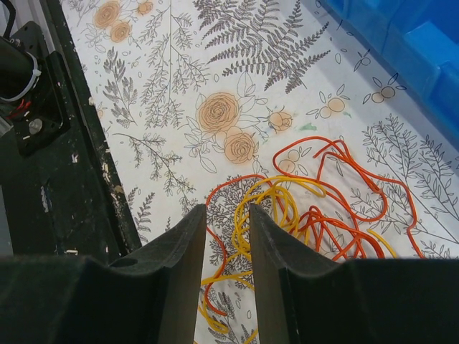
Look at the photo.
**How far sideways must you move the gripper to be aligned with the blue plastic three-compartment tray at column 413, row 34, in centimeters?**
right 10.3 cm

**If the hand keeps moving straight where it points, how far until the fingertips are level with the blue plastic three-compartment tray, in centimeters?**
about 7.8 cm

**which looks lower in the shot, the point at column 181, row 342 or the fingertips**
the point at column 181, row 342

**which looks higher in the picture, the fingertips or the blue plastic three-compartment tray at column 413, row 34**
the blue plastic three-compartment tray at column 413, row 34

